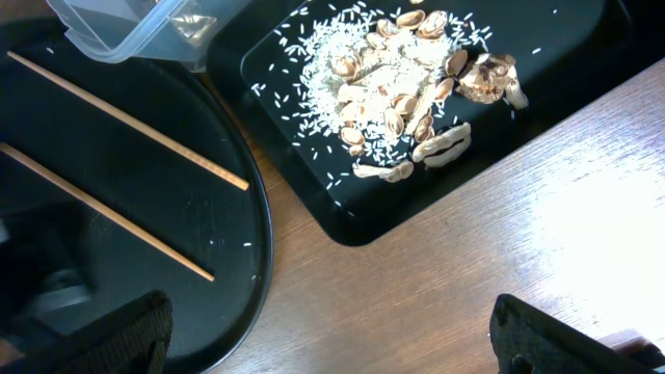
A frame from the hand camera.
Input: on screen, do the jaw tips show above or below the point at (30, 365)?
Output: above
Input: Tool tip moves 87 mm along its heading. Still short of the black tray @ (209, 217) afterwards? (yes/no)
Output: yes
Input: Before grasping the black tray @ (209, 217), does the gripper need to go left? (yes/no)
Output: yes
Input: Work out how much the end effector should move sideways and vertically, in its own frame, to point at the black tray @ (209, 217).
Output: 113 mm to the left, 85 mm down
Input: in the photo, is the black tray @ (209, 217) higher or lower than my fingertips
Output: higher
